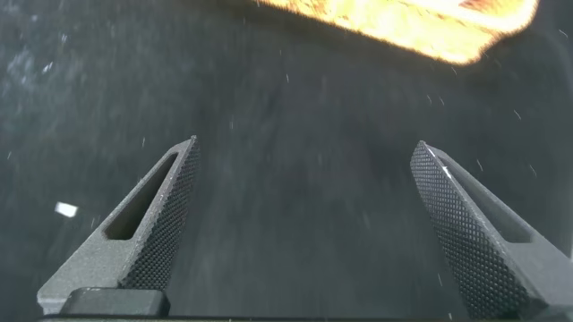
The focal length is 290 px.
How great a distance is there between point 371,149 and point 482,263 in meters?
0.21

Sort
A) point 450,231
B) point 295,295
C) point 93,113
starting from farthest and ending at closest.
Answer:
point 93,113 → point 295,295 → point 450,231

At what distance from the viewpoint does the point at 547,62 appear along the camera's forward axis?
309 millimetres

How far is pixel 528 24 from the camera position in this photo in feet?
1.03

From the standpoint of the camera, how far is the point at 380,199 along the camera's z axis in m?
0.28

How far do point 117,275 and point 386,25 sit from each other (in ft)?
1.02

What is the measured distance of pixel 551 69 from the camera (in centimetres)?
30.7

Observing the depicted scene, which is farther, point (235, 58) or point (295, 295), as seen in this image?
point (235, 58)

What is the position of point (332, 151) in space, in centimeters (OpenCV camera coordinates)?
(4.8, -1.2, 29.2)

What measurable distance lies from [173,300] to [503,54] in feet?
1.38

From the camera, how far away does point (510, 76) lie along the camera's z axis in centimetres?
30.6

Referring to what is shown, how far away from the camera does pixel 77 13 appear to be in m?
0.31

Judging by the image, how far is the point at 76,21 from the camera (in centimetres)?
30.7

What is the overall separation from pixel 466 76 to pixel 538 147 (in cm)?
10.2

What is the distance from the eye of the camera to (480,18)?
0.24 m

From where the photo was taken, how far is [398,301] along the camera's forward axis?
0.27 m

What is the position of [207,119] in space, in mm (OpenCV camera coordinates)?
(-79, -45, 295)

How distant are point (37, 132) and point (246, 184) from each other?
0.716ft

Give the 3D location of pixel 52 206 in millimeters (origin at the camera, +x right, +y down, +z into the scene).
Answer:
(-227, 41, 280)

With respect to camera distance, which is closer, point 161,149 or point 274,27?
point 161,149

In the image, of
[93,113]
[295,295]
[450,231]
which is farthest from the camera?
[93,113]

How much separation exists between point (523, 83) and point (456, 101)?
0.252 feet
